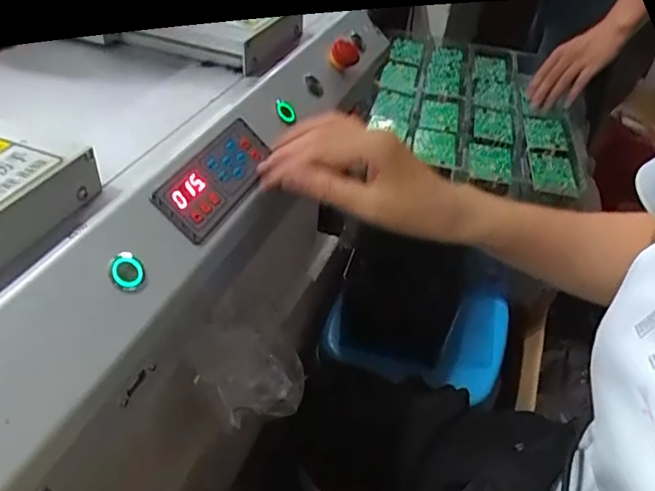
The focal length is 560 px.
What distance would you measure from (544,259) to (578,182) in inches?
14.49

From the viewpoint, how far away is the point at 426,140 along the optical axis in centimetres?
80.3

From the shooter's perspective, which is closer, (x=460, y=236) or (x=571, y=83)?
(x=460, y=236)

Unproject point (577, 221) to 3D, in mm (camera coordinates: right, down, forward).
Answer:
(208, -20, 467)

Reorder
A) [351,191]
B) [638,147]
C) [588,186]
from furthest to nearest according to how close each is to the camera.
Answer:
[638,147], [588,186], [351,191]

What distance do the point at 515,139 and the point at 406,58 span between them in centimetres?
27.2

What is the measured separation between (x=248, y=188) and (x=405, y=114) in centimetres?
51.4

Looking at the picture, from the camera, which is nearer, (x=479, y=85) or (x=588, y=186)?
(x=588, y=186)

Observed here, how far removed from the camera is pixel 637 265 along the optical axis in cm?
31.4

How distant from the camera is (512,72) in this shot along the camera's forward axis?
1.016 meters

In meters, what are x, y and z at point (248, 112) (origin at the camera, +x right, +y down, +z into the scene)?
(-0.066, -0.111, 0.468)

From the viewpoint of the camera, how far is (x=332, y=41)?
0.558 m

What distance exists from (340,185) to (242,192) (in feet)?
0.233

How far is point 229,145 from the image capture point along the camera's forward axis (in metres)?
0.404

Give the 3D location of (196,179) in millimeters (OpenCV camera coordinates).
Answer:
(-87, -44, 371)

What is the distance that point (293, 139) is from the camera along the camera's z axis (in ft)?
1.340

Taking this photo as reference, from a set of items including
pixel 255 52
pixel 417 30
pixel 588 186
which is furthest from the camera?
pixel 417 30

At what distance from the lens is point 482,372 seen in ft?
2.600

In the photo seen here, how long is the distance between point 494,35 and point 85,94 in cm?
119.6

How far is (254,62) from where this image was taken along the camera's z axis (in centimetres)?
47.9

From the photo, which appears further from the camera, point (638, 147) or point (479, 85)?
point (638, 147)

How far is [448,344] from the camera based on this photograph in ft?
2.570

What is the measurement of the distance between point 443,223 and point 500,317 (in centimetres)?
51.7
